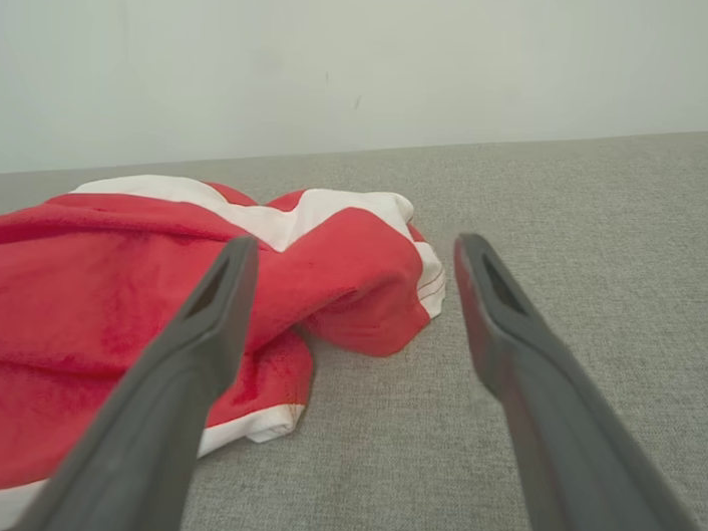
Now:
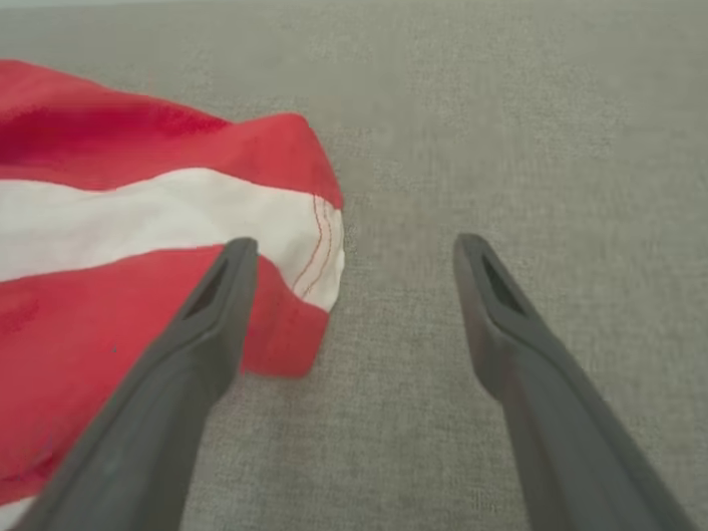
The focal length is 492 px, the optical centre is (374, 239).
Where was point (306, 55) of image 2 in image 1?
[366, 181]
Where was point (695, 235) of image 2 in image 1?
[673, 272]
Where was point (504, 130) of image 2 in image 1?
[521, 218]
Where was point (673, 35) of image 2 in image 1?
[639, 156]
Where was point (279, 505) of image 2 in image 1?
[385, 452]
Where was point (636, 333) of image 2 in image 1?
[638, 333]
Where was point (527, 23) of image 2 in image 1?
[529, 155]
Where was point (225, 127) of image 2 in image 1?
hidden
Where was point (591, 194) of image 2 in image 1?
[591, 252]
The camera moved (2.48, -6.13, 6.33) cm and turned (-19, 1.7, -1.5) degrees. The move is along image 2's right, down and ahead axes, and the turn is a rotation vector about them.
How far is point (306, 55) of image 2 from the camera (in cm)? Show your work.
Same point in image 1: (366, 181)
Lens distortion: small
Corrected for the turn = (366, 181) rotated by (19, -1.7, 1.5) degrees = (354, 1)
Disparity in y = 1 − 55 = -54 px
Pixels from centre = 1 − 239 = -238 px
Depth = (focal length × move down − pixels from centre × move ahead) ÷ disparity = (492 × (-6.13) − (-238) × 6.33) ÷ (-54) = (-3015.96 − (-1506.54)) ÷ (-54) = -1509.42 ÷ (-54) = 28.0 cm
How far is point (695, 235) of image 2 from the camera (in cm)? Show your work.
Same point in image 1: (673, 272)
Lens distortion: small
Corrected for the turn = (673, 272) rotated by (19, -1.7, 1.5) degrees = (663, 114)
Disparity in y = 114 − 235 = -121 px
Pixels from centre = 114 − 239 = -125 px
Depth = (focal length × move down − pixels from centre × move ahead) ÷ disparity = (492 × (-6.13) − (-125) × 6.33) ÷ (-121) = (-3015.96 − (-791.25)) ÷ (-121) = -2224.71 ÷ (-121) = 18.4 cm
